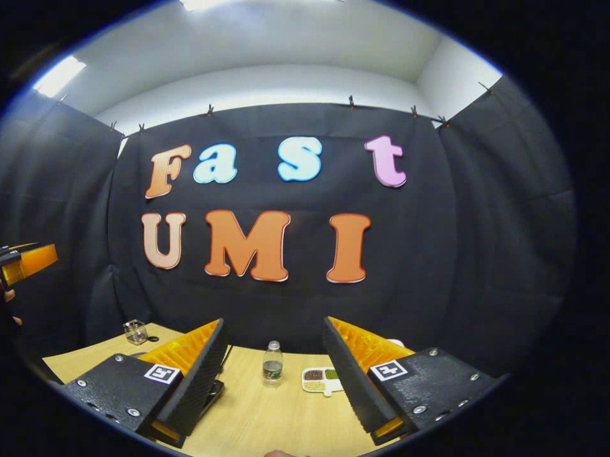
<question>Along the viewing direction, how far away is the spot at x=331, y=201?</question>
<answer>Approx. 28.5in.</answer>
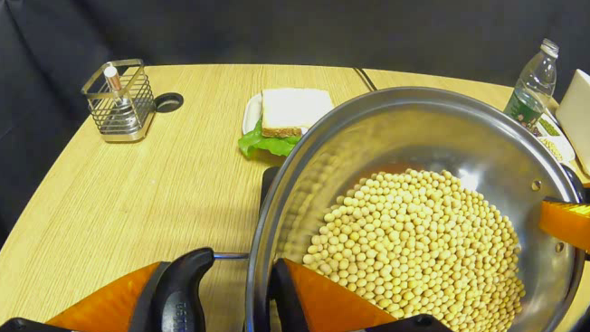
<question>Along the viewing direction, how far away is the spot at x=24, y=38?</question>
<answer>Approx. 15.7in.</answer>
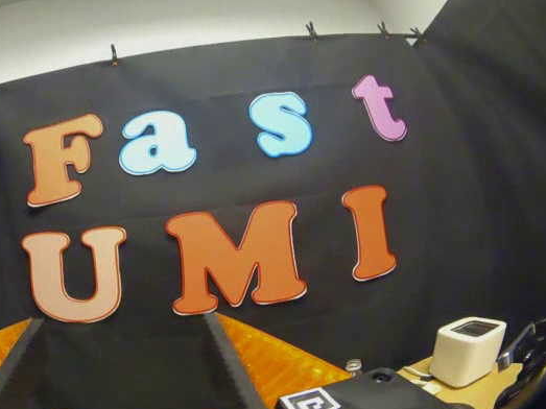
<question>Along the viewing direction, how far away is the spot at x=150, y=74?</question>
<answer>Approx. 38.7in.</answer>
